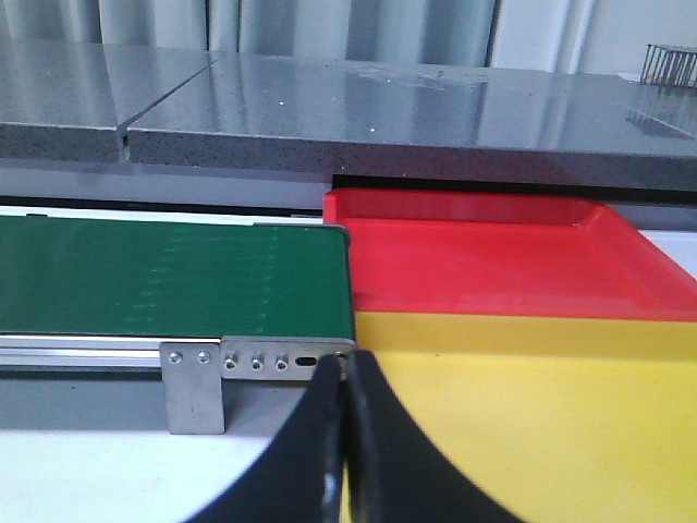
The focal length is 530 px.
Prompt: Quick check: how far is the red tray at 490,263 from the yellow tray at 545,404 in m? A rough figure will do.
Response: Roughly 0.20 meters

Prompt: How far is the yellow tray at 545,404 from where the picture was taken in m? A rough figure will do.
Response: Roughly 0.37 meters

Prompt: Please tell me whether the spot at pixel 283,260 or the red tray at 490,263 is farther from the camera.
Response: The red tray at 490,263

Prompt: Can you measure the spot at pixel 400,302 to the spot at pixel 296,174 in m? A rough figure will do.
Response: Roughly 0.24 meters

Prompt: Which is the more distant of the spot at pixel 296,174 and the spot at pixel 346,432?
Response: The spot at pixel 296,174

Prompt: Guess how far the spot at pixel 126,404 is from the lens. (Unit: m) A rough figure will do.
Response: Roughly 0.35 meters

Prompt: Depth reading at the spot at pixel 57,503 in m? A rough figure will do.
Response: Roughly 0.28 meters

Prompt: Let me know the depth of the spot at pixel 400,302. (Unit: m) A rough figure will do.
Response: Roughly 0.41 meters

